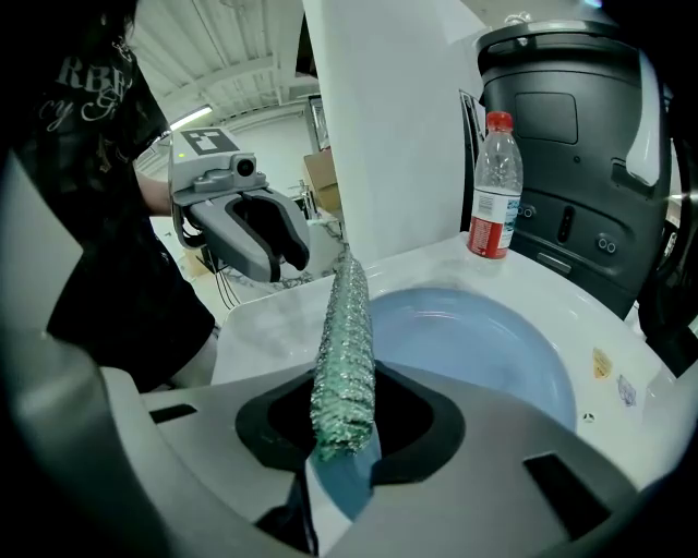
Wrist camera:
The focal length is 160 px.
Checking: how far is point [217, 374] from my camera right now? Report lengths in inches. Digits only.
6.0

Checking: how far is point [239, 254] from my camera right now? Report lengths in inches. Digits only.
4.0

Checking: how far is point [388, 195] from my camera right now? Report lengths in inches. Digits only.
10.7

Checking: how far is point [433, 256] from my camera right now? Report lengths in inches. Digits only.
10.8

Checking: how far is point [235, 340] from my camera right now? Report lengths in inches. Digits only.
7.6

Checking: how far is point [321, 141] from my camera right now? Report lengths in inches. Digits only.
60.9

